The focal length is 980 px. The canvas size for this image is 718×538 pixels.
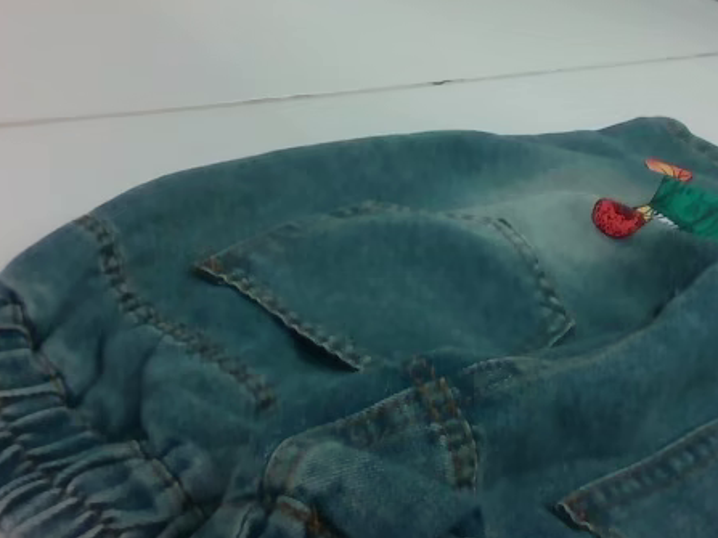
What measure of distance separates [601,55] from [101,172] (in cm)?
45.0

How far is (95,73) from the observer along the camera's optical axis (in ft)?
1.708

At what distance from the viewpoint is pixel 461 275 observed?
1.353ft

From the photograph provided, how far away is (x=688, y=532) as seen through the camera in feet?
1.038

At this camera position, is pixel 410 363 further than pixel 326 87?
No

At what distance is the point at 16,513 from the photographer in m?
0.242

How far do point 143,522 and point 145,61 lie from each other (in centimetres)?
35.7

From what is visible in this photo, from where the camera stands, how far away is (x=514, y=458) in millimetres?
315

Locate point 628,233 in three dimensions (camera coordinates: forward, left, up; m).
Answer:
(0.467, -0.127, 0.017)

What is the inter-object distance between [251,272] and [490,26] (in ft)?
1.462

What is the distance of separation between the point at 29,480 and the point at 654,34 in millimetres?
716

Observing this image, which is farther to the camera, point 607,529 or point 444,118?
point 444,118

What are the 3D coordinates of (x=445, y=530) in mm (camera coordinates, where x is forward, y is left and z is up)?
(240, -21, -65)

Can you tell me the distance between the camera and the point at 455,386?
321mm

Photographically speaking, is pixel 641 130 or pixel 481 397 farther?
pixel 641 130

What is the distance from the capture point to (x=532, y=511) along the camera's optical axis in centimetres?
30.5

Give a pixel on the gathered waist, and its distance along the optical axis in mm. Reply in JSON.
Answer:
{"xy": [85, 490], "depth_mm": 250}

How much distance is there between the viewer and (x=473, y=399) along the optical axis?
319 mm
